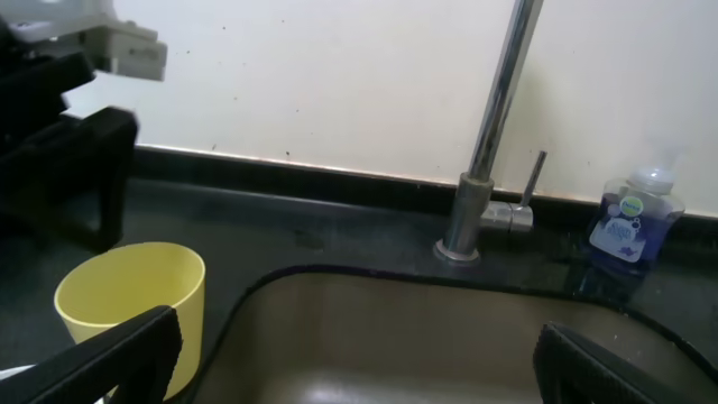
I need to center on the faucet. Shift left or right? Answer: right
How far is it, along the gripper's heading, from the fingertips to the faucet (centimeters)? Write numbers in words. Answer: twenty-eight centimetres
